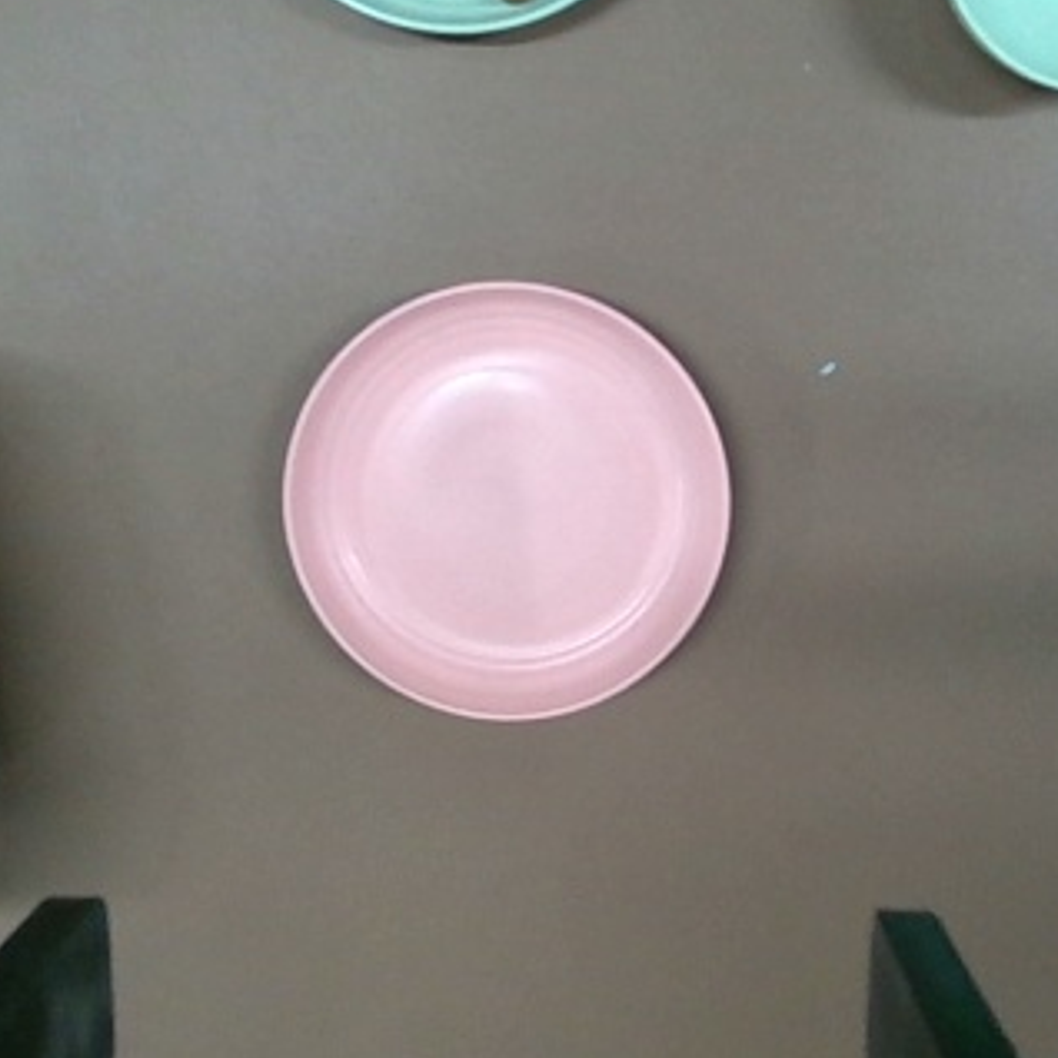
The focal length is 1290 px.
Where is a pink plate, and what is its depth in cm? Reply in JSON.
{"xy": [507, 494], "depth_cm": 59.0}
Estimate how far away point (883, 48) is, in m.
0.56
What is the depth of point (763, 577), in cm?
59.9
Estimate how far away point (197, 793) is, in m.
0.62
